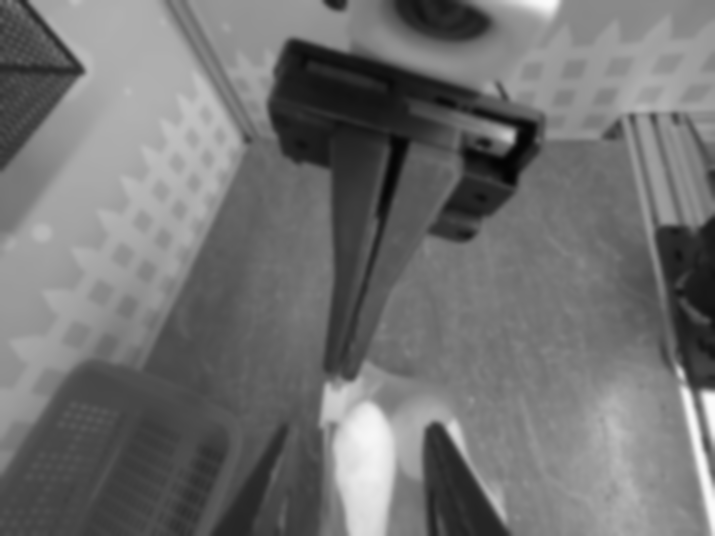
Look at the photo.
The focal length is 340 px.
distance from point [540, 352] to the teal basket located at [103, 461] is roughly 0.59 meters
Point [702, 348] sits 0.39 meters from the camera.
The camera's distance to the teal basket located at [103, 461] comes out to 0.47 meters.
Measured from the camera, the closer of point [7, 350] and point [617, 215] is point [7, 350].
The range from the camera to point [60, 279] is 0.45 meters.
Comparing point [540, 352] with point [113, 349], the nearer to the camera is point [540, 352].
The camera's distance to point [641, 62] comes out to 0.49 meters.
